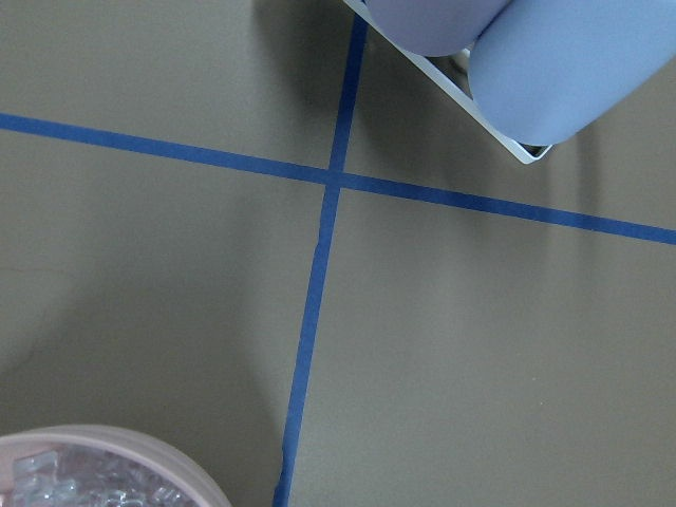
Operator: Give me the range from the camera to the surface at 265,471.
Robot: 0.32 m
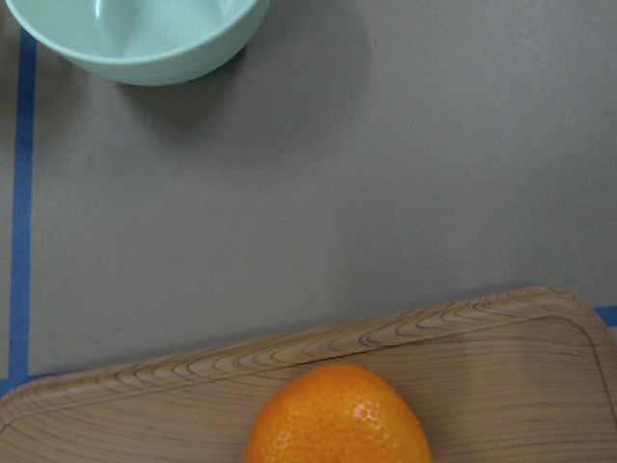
Operator: Give me the range from the camera to the surface at 507,349.
Robot: 0.20 m
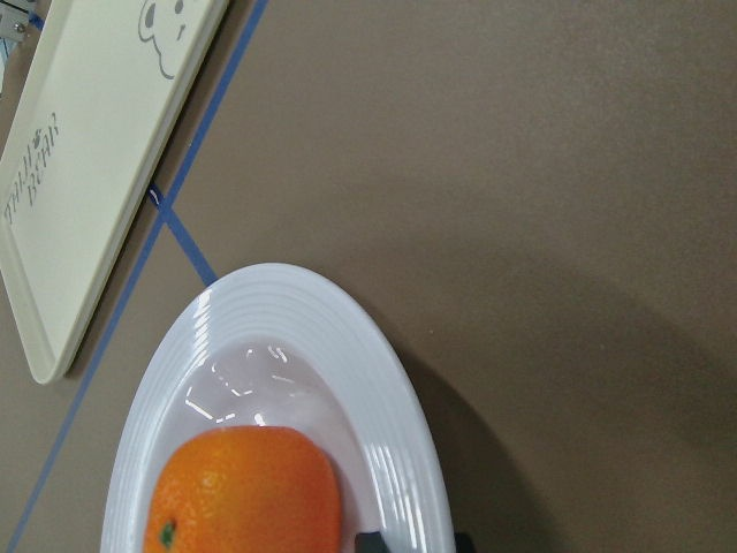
Operator: Give me the range from the camera to the surface at 215,114.
Robot: 0.30 m
